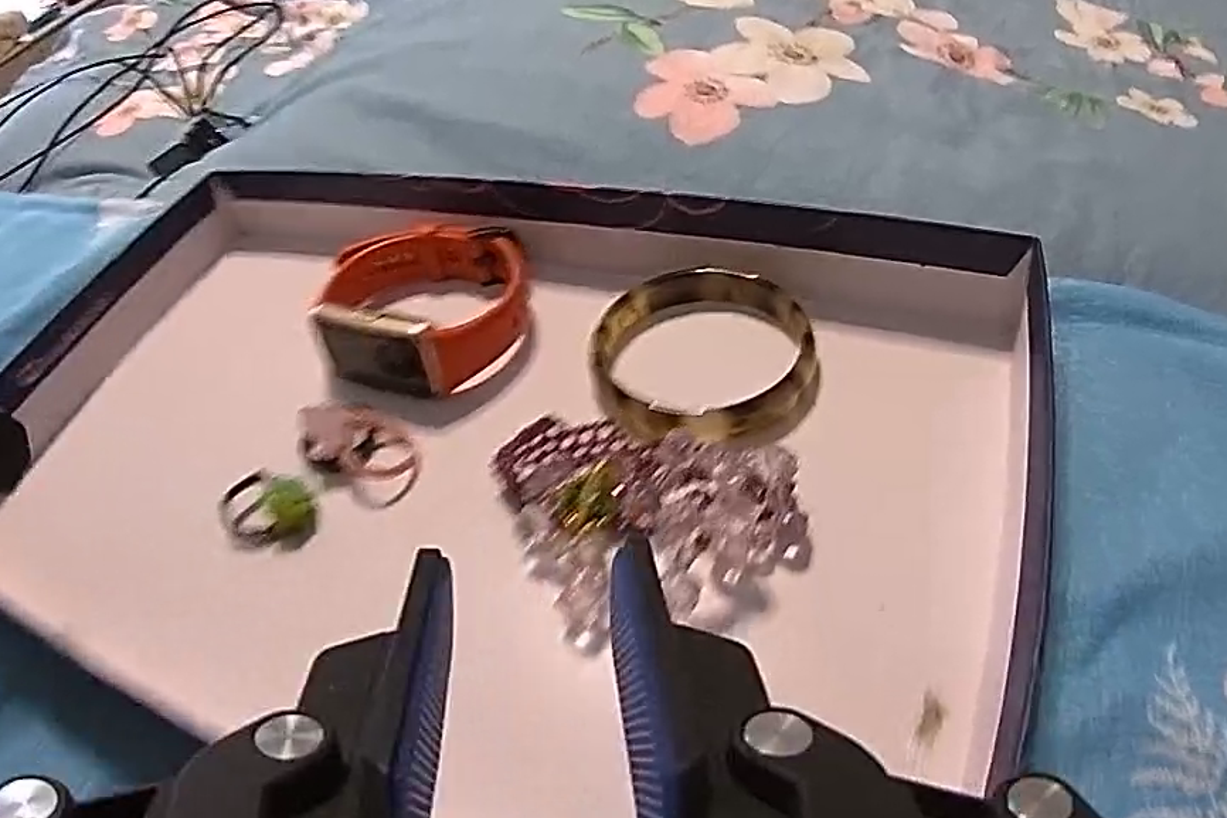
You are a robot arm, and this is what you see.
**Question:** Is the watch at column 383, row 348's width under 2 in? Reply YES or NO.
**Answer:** NO

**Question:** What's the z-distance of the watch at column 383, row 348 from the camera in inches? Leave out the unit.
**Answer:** 9.6

